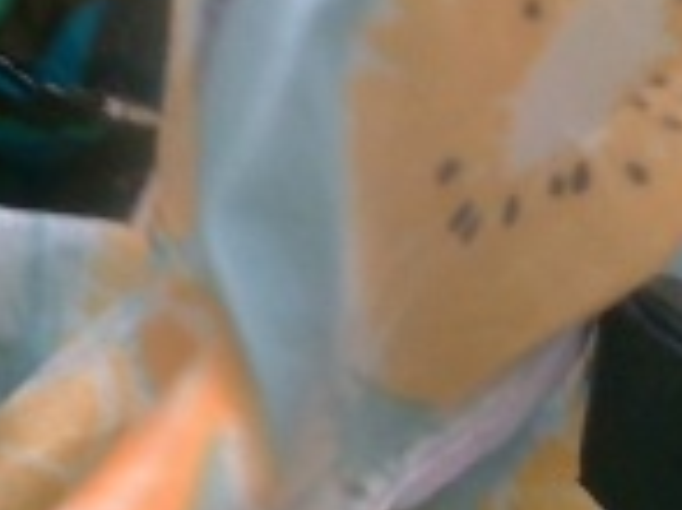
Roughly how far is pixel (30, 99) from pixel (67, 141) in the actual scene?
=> Roughly 0.7cm.
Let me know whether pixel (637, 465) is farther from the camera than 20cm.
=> No.
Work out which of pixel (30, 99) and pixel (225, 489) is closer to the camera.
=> Pixel (225, 489) is in front.
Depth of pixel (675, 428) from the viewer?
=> Looks like 8.9cm.
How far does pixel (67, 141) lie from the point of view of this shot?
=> Estimated at 12.7cm.
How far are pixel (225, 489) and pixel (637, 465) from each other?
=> About 4.4cm apart.
